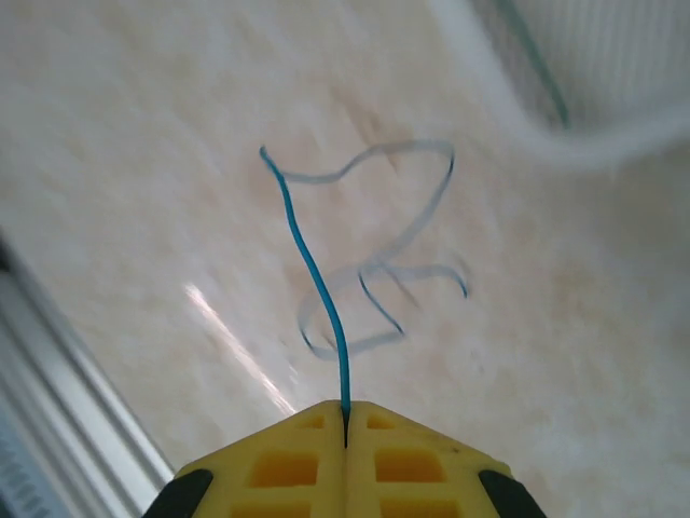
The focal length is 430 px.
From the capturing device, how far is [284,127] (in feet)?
1.016

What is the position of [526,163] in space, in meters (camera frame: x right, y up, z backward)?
(0.118, 0.065, -0.275)

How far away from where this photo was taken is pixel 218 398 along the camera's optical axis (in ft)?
0.999

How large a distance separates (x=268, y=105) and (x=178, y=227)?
114mm

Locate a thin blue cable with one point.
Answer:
(315, 270)

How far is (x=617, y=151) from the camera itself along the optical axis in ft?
0.869

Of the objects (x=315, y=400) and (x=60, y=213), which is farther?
(x=60, y=213)

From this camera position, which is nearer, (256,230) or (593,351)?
(593,351)

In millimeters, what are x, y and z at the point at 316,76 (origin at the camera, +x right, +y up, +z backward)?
(-21, 136, -308)

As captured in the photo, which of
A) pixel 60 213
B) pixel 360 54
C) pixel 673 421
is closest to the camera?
pixel 673 421

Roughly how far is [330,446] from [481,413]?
22.8 cm

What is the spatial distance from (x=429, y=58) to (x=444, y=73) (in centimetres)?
1.6

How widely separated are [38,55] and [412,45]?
31.5 centimetres

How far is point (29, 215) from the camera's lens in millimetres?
347

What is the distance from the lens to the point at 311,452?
0.230 ft

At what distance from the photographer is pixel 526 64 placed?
275mm

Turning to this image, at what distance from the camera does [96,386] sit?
32.2 centimetres

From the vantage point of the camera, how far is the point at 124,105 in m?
0.337
